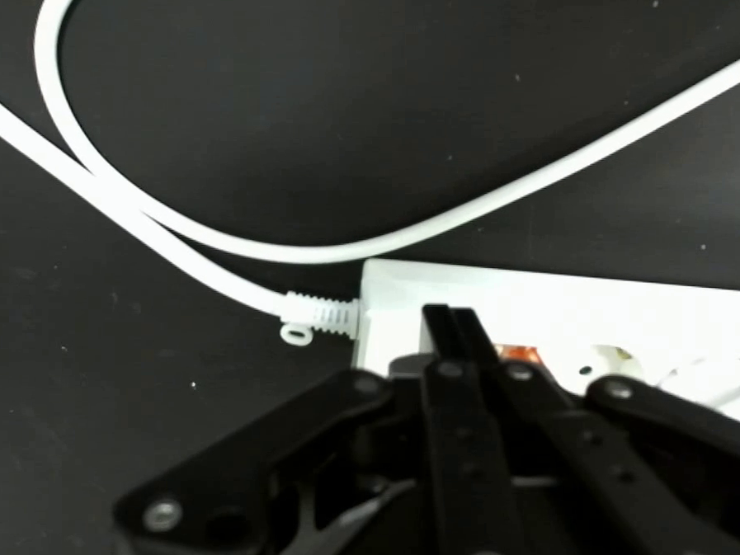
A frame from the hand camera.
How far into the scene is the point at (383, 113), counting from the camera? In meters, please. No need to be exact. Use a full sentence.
Seen from the camera, the point at (383, 113) lies at a depth of 0.21 m.

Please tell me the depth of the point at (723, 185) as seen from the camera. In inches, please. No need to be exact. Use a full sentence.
The z-distance from the camera to the point at (723, 185) is 9 in.

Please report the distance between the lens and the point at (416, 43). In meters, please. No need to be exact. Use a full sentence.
In camera coordinates, the point at (416, 43) has a depth of 0.20 m.

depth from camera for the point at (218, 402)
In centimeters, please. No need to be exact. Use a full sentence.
In this image, the depth of the point at (218, 402) is roughly 28 cm.

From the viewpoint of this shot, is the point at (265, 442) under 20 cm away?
yes

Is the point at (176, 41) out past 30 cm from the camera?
no

